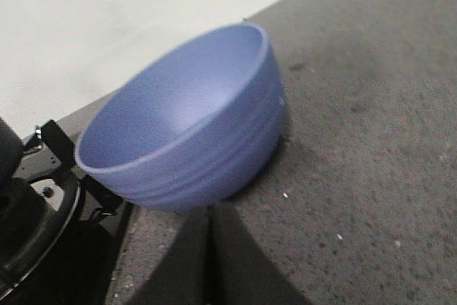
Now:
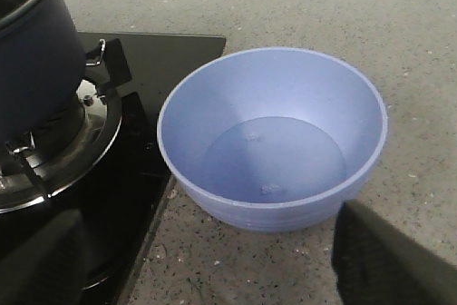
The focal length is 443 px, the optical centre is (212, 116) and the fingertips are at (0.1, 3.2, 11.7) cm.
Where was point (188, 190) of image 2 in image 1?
[110, 183]
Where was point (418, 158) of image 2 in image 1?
[349, 82]
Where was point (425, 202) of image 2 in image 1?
[366, 110]
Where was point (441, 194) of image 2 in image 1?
[379, 98]
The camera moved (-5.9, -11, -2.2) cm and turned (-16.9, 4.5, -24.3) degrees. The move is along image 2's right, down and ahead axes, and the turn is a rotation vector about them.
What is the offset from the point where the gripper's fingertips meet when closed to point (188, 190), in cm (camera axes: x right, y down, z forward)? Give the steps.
In image 1: (110, 183)
Lens distortion: small
Without the rotation = (110, 183) rotated by (16.9, -4.5, 24.3) degrees = (80, -2)
Parallax in y = -2 − 190 = -192 px
Pixels from centre = -2 − 116 = -118 px
Depth = (focal length × move down − pixels from centre × move ahead) ÷ parallax = (443 × (-11) − (-118) × (-2.2)) ÷ (-192) = (-4873 − 259.6) ÷ (-192) = -5132.6 ÷ (-192) = 26.7 cm
Right of the camera = (x − centre x) × depth ÷ focal length = (188 − 212) × 26.7 ÷ 443 = -1.4 cm
Down from the camera = (y − centre y) × depth ÷ focal length = (190 − 116) × 26.7 ÷ 443 = 4.5 cm
Offset = (right, down, depth) − fingertips = (-1.4, 4.5, 26.7) − (0.1, 3.2, 11.7) = (-1.5, 1.3, 15.0) cm
Is that point where the fingertips would close? no
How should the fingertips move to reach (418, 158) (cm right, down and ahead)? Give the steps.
In image 1: (349, 82)
Lens distortion: small
Without the rotation = (349, 82) rotated by (16.9, -4.5, 24.3) degrees = (348, 6)
Parallax in y = 6 − 158 = -152 px
Pixels from centre = 6 − 116 = -110 px
Depth = (focal length × move down − pixels from centre × move ahead) ÷ parallax = (443 × (-11) − (-110) × (-2.2)) ÷ (-152) = (-4873 − 242) ÷ (-152) = -5115 ÷ (-152) = 33.7 cm
Right of the camera ≈ 15.5 cm
Down from the camera ≈ 3.1 cm
Offset = (right, down, depth) − fingertips = (15.5, 3.1, 33.7) − (0.1, 3.2, 11.7) = (15.4, -0.1, 22.0) cm
Is that point where the fingertips would close? no
